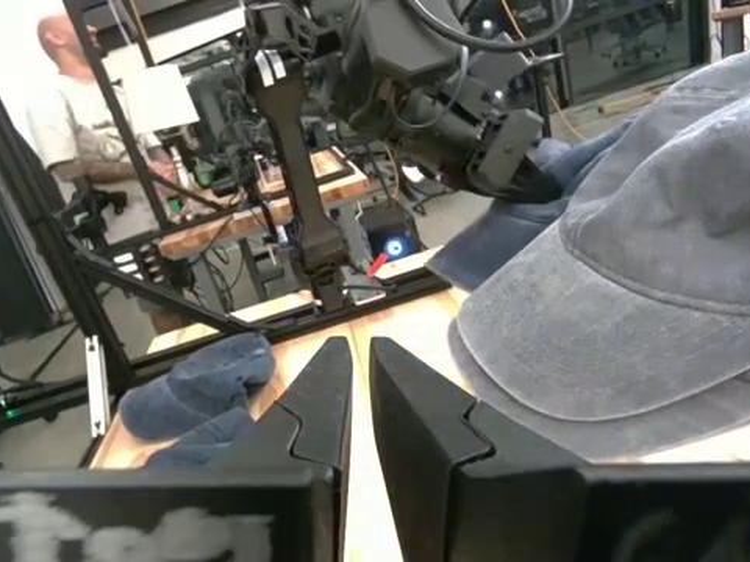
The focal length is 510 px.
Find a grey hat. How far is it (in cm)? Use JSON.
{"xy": [661, 291], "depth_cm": 22.3}
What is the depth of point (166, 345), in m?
0.901
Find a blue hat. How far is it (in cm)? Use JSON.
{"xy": [227, 369], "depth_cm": 63.4}
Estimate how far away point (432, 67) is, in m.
0.320
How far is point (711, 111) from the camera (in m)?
0.252
